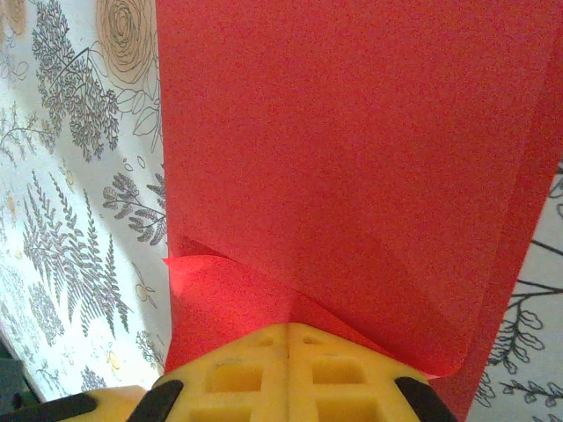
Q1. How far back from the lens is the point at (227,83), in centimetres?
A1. Approximately 8.8 centimetres.

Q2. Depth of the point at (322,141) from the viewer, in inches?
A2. Approximately 3.0 inches.

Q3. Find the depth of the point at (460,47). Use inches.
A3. Approximately 2.2 inches.

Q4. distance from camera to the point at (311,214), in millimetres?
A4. Approximately 81 millimetres.

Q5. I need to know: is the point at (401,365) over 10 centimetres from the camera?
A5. Nope.

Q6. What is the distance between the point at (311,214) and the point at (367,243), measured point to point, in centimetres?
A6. Approximately 1.5 centimetres.

